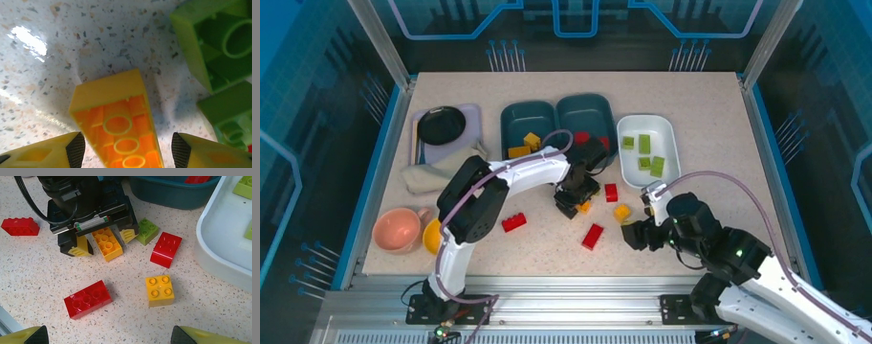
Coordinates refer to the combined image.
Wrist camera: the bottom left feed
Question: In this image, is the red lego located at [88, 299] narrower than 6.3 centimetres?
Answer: yes

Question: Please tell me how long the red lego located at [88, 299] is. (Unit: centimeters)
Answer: 6.3

